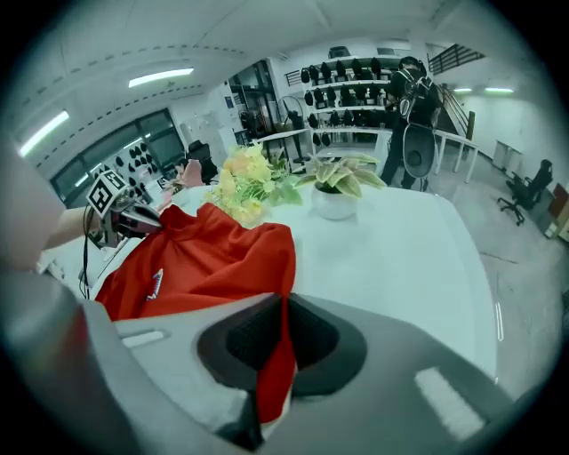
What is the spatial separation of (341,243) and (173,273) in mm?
223

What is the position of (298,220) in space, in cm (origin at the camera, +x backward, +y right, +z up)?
(-18.9, 2.0, 1.0)

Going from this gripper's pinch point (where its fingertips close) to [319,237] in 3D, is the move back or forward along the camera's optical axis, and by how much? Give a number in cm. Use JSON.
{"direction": "forward", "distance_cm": 5.3}

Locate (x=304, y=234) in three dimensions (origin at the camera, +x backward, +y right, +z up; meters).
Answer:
(-0.169, 0.026, -0.008)

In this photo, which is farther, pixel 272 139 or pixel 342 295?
pixel 272 139

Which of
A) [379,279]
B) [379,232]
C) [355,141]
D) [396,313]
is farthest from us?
[355,141]

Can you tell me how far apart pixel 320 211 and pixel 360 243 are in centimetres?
6.3

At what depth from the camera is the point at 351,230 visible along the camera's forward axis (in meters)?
0.15

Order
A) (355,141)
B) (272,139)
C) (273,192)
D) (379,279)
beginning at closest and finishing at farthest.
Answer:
(379,279), (273,192), (272,139), (355,141)

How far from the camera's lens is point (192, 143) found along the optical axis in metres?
2.12

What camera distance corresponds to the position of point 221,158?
364.0 centimetres

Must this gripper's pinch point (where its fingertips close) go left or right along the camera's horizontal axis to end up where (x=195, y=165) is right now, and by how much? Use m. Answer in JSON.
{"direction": "left", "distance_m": 1.077}

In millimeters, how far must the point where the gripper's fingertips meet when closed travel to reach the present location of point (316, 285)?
40

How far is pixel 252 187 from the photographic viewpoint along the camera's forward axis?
8.49 inches

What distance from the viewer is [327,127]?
6.938ft

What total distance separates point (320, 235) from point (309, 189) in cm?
11.5

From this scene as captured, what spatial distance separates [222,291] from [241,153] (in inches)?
10.03

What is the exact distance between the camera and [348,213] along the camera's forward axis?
15.8cm

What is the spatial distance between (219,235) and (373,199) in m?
0.24

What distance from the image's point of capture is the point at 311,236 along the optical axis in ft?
0.54

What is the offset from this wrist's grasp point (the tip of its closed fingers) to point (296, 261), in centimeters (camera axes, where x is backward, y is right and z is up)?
(-3.6, 2.0, 1.6)

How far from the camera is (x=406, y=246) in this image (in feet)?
0.39

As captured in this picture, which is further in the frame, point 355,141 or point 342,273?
point 355,141

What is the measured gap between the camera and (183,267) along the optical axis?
15.4 centimetres

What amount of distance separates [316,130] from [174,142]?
3852 mm

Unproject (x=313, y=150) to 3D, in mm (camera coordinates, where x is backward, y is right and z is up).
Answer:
(-2452, 588, 1558)
